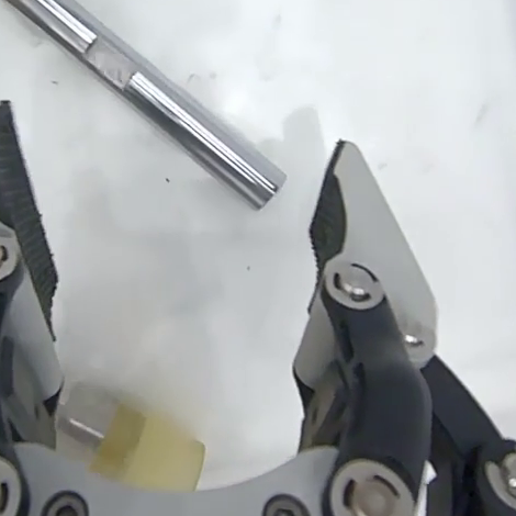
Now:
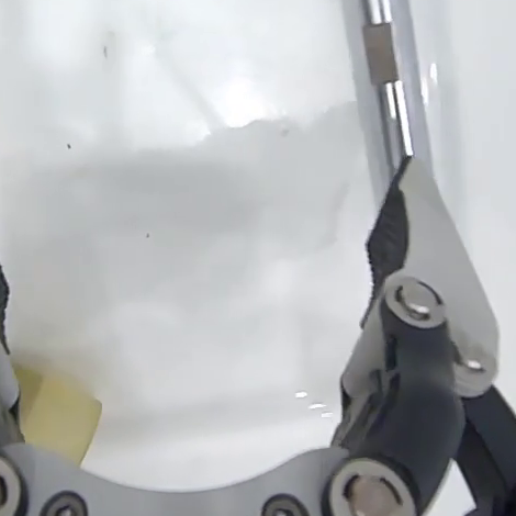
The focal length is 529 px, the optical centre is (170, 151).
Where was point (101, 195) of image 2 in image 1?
[203, 231]
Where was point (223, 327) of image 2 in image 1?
hidden
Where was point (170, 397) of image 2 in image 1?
[272, 440]
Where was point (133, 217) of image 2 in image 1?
[234, 252]
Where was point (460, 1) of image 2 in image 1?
out of view
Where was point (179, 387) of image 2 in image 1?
[281, 428]
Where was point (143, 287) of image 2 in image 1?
[244, 322]
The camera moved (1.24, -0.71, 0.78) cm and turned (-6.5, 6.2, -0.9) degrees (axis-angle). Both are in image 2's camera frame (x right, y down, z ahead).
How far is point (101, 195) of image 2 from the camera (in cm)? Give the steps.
Same point in image 1: (203, 231)
Lens distortion: small
Without the rotation = (203, 231) rotated by (6.5, -6.2, 0.9) degrees = (145, 170)
Parallax in x = 145 - 101 = 44 px
Pixels from centre = 145 - 170 = -25 px
Depth = (focal length × move right - pixels from centre × move ahead) / parallax = (529 × 1.24 - (-25) × 0.78) / 44 = (655.96 - (-19.5)) / 44 = 675.46 / 44 = 15.4 cm
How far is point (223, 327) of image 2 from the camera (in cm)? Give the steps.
Same point in image 1: hidden, so can't triangulate
Estimated depth ≈ 16.4 cm
